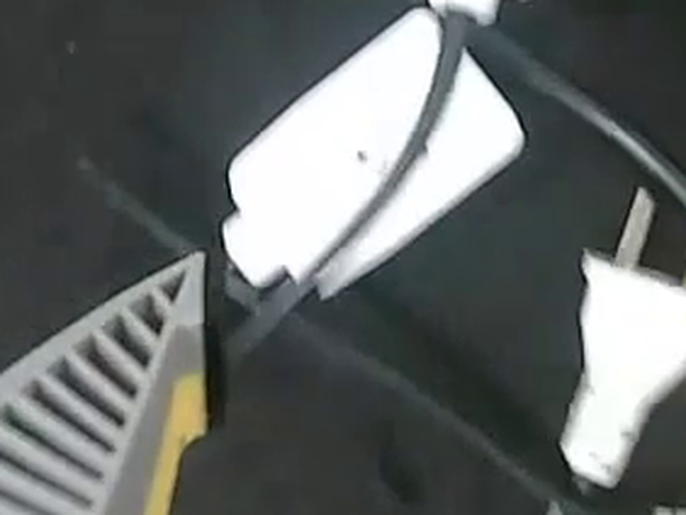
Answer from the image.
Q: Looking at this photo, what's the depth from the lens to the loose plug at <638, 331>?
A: ~207 mm
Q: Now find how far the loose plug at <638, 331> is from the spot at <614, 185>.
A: ~28 mm
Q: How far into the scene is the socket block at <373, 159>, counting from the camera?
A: ~196 mm
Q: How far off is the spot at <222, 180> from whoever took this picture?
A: ~217 mm
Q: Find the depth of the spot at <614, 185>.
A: ~214 mm
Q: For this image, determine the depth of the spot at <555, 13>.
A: ~211 mm
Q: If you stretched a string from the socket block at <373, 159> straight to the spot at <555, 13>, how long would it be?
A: ~48 mm
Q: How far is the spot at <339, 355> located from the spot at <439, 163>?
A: ~46 mm
